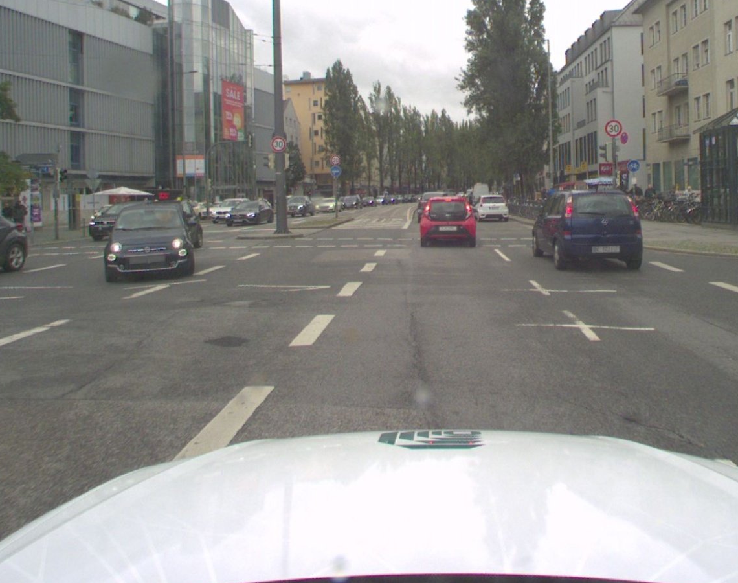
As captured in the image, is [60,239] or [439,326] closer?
[439,326]

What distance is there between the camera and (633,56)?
6252 centimetres

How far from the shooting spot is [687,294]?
8.90 meters

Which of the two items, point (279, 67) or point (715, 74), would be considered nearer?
point (279, 67)

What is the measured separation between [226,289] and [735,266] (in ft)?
31.7

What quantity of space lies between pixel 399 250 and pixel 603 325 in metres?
10.1

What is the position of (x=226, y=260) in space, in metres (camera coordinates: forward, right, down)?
(15.84, -3.44, -0.81)

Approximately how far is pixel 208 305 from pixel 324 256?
6537mm

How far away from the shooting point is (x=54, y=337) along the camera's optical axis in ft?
25.1

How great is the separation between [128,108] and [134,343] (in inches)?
2582

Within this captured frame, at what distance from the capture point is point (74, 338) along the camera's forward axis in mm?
7444

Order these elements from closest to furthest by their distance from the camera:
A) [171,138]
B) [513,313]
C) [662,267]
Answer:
[513,313], [662,267], [171,138]

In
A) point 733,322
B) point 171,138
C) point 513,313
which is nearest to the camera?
point 733,322

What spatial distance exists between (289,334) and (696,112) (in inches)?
1865

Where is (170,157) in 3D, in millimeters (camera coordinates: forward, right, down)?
(73756, -22803, -15627)

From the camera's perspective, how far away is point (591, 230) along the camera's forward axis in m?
11.4

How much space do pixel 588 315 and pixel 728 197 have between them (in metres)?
15.9

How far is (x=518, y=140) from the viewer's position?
6618 cm

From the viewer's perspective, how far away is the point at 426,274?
38.2 feet

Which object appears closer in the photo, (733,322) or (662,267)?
(733,322)

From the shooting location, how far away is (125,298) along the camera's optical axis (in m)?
10.3

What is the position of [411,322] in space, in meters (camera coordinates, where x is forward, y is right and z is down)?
(7.63, 0.54, 0.33)

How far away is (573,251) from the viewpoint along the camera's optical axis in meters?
11.5
